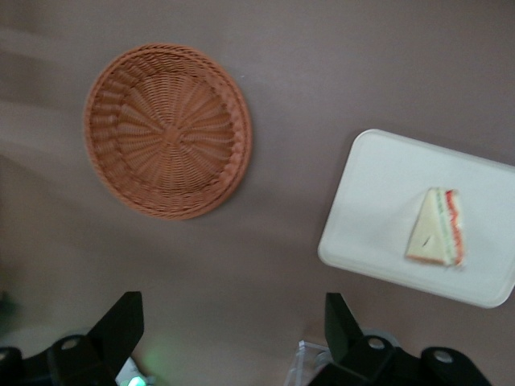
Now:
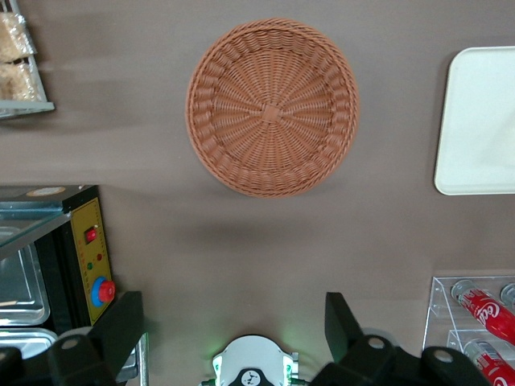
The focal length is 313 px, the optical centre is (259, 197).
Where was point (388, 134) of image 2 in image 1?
[284, 188]
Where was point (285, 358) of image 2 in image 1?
[136, 379]
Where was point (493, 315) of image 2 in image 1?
out of view
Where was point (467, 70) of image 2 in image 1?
[371, 149]
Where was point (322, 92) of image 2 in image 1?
[225, 129]
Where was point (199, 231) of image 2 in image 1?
[83, 227]
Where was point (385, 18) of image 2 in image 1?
[302, 77]
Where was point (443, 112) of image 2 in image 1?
[341, 182]
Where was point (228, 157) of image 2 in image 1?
[123, 164]
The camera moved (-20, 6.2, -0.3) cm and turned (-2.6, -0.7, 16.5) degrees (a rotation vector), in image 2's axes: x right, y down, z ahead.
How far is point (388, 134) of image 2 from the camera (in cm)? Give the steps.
Same point in image 1: (284, 188)
Lens distortion: small
With the camera's turn undone = (284, 188) rotated by (2.6, 0.7, -16.5) degrees = (282, 167)
Shift in x = 282 - 388 = -106 px
Pixels from centre = 282 - 259 = 23 px
Depth = (focal length * move right - pixels from centre * move ahead) / shift = (313 * (-20) - 23 * (-0.3)) / (-106) = (-6260 - (-6.9)) / (-106) = -6253.1 / (-106) = 59.0 cm
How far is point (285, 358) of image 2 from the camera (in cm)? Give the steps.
Same point in image 1: (136, 379)
Lens distortion: small
With the camera's turn undone = (136, 379) rotated by (2.6, 0.7, -16.5) degrees = (196, 386)
Shift in x = 196 - 285 = -89 px
Pixels from centre = 196 - 259 = -63 px
Depth = (focal length * move right - pixels from centre * move ahead) / shift = (313 * (-20) - (-63) * (-0.3)) / (-89) = (-6260 - 18.9) / (-89) = -6278.9 / (-89) = 70.5 cm
